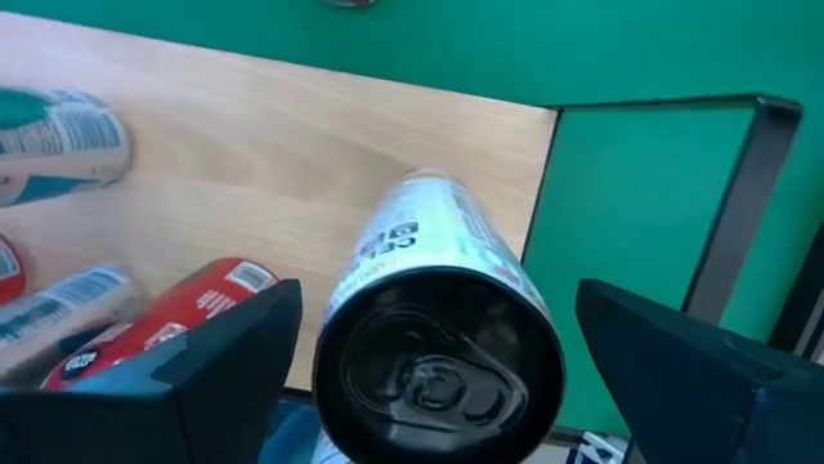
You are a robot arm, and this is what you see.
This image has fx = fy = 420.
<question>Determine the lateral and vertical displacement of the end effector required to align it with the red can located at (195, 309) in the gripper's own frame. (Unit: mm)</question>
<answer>101 mm to the left and 36 mm down</answer>
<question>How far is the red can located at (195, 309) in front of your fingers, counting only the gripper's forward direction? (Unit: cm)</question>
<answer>5.6 cm</answer>
